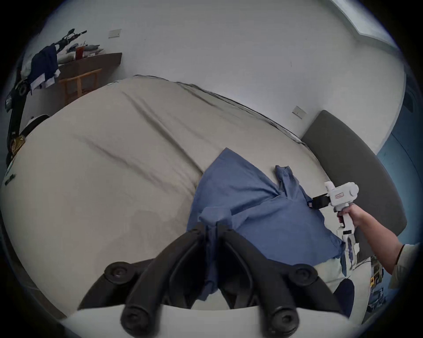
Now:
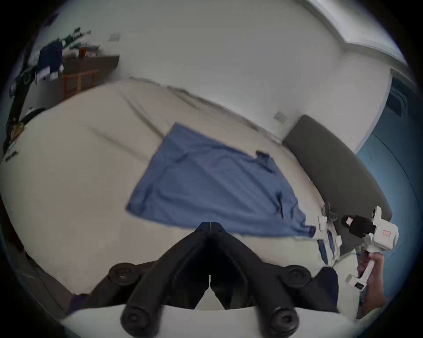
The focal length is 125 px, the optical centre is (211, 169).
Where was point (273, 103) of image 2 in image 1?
[291, 98]
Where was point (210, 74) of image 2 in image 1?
[222, 67]
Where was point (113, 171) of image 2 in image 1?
[119, 205]
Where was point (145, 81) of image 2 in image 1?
[152, 78]
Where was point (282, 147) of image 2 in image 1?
[302, 146]
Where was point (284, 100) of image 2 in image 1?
[303, 94]
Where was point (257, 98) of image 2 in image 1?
[275, 93]
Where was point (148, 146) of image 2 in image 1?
[161, 161]
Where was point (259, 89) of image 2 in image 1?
[276, 83]
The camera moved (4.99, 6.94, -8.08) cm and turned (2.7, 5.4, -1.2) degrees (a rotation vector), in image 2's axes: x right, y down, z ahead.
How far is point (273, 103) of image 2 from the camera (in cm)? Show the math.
In image 1: (291, 98)
Lens distortion: too large to triangulate
Depth ~ 117.5 cm
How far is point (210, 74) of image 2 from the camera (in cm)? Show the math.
In image 1: (222, 67)
Lens distortion: too large to triangulate
Depth ~ 99.9 cm
